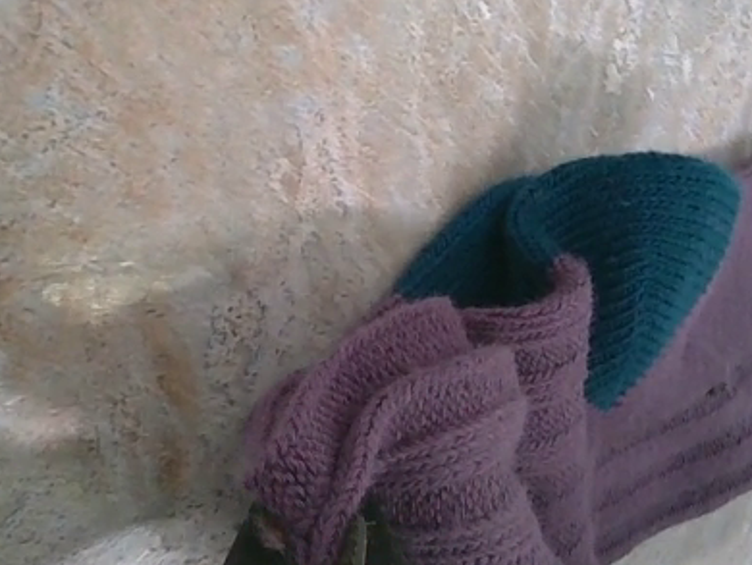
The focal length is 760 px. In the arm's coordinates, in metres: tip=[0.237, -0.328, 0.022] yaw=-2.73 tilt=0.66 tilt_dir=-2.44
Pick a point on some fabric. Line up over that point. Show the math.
Fabric: at (450, 411)
Going straight down, the gripper lands at: (246, 472)
Offset right in the image ≈ 0.015 m
Offset up in the image ≈ 0.014 m
Image right, in the arm's axes = (cos(yaw), sin(yaw)) = (cos(-2.73), sin(-2.73)) = (-0.916, -0.400)
Image up, in the arm's axes = (-sin(yaw), cos(yaw)) = (0.400, -0.916)
Move = offset right * image right + offset up * image up = 0.015 * (-0.916, -0.400) + 0.014 * (0.400, -0.916) = (-0.008, -0.019) m
Goal = tip + move = (0.237, -0.328) + (-0.008, -0.019) = (0.229, -0.347) m
Length of the move = sqrt((-0.008)^2 + (-0.019)^2) = 0.021 m
Lined up before moving (within 0.02 m)? 0.021 >= 0.02, so no
